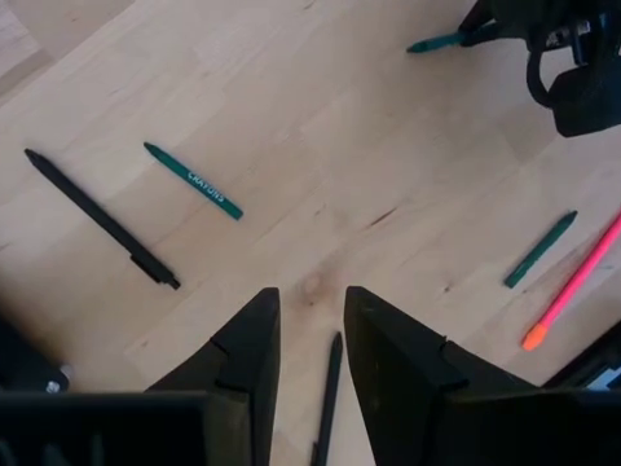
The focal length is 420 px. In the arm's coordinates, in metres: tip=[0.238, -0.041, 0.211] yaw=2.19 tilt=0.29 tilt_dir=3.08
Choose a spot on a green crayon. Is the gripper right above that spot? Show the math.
Green crayon: at (194, 180)
Where the gripper would land: (232, 227)
Error right in the picture ~ -0.029 m
Error up in the picture ~ 0.038 m
Picture right, in the arm's axes = (cos(yaw), sin(yaw)) = (cos(2.19), sin(2.19)) = (-0.580, 0.814)
Picture up, in the arm's axes = (-sin(yaw), cos(yaw)) = (-0.814, -0.580)
Move = error right * picture right + error up * picture up = -0.029 * (-0.580, 0.814) + 0.038 * (-0.814, -0.580) = (-0.014, -0.046) m
Target = tip + move = (0.238, -0.041) + (-0.014, -0.046) = (0.224, -0.087) m
Length of the move = sqrt((-0.014)**2 + (-0.046)**2) = 0.048 m
Lined up (within 0.02 m)? 0.048 >= 0.02, so no
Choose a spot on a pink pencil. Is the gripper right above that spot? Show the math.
Pink pencil: at (533, 338)
Where the gripper would land: (232, 227)
Error right in the picture ~ 0.272 m
Error up in the picture ~ -0.107 m
Picture right, in the arm's axes = (cos(yaw), sin(yaw)) = (cos(2.19), sin(2.19)) = (-0.580, 0.814)
Picture up, in the arm's axes = (-sin(yaw), cos(yaw)) = (-0.814, -0.580)
Move = error right * picture right + error up * picture up = 0.272 * (-0.580, 0.814) + (-0.107) * (-0.814, -0.580) = (-0.071, 0.283) m
Target = tip + move = (0.238, -0.041) + (-0.071, 0.283) = (0.167, 0.242) m
Length of the move = sqrt((-0.071)**2 + 0.283**2) = 0.292 m
Lined up (within 0.02 m)? 0.292 >= 0.02, so no
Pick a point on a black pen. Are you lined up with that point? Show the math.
Black pen: at (142, 258)
Where the gripper would land: (232, 227)
Error right in the picture ~ -0.069 m
Error up in the picture ~ -0.021 m
Picture right, in the arm's axes = (cos(yaw), sin(yaw)) = (cos(2.19), sin(2.19)) = (-0.580, 0.814)
Picture up, in the arm's axes = (-sin(yaw), cos(yaw)) = (-0.814, -0.580)
Move = error right * picture right + error up * picture up = -0.069 * (-0.580, 0.814) + (-0.021) * (-0.814, -0.580) = (0.057, -0.044) m
Target = tip + move = (0.238, -0.041) + (0.057, -0.044) = (0.295, -0.085) m
Length of the move = sqrt(0.057**2 + (-0.044)**2) = 0.072 m
Lined up (within 0.02 m)? 0.072 >= 0.02, so no
